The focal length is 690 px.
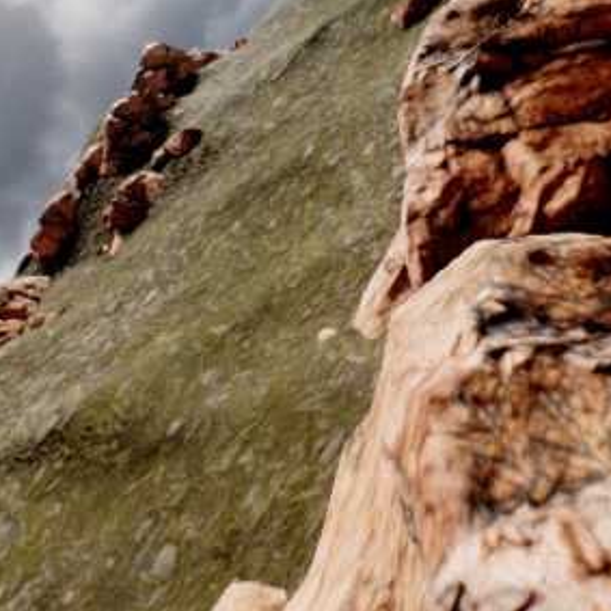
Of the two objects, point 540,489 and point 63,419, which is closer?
point 540,489

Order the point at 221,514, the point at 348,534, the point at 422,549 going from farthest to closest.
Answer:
the point at 221,514 > the point at 348,534 > the point at 422,549

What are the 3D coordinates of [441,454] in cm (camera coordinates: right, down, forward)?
(260, 268, 1408)

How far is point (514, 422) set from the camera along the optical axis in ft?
43.5

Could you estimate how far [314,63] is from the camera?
190 ft

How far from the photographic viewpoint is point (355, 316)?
3006 cm

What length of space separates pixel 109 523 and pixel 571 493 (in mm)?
24228

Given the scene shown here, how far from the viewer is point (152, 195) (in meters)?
64.5

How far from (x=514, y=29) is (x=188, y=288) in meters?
27.4

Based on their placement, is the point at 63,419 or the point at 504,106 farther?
the point at 63,419

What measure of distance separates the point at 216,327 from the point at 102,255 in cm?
3236

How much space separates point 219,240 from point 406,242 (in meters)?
26.0

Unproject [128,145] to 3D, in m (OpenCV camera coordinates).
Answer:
(-18.62, -17.03, 70.53)

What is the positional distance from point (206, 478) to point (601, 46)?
2214cm

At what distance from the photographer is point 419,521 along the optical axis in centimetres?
1477

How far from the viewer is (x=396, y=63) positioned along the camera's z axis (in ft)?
149

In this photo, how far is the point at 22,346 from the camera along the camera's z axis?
56023 millimetres

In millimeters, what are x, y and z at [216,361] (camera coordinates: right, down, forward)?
(-4316, 2384, 34789)

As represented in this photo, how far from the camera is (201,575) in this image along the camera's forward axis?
2632 centimetres

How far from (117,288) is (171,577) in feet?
107

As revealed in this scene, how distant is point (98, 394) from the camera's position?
3906 cm

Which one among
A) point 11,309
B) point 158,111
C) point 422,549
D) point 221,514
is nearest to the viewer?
point 422,549

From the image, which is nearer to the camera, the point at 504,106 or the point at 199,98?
the point at 504,106
